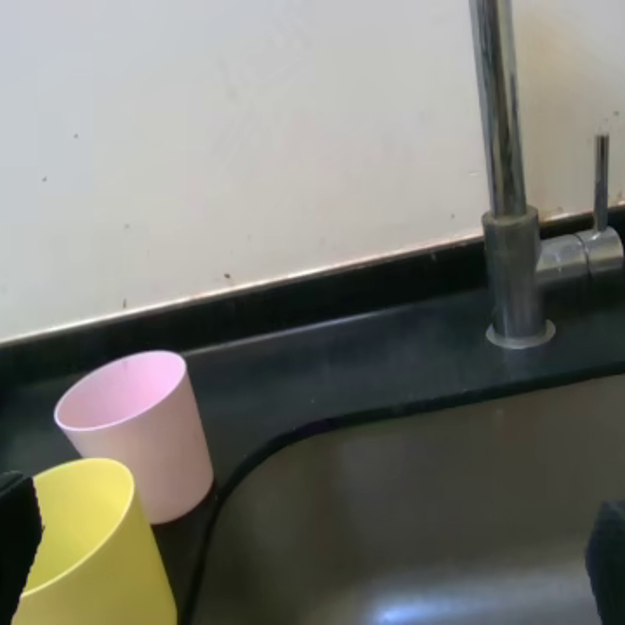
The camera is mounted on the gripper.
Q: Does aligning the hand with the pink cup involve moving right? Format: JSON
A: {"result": false}
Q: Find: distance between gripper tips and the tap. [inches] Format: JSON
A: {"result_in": 13.7}
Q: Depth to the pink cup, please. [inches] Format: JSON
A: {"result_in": 12.3}
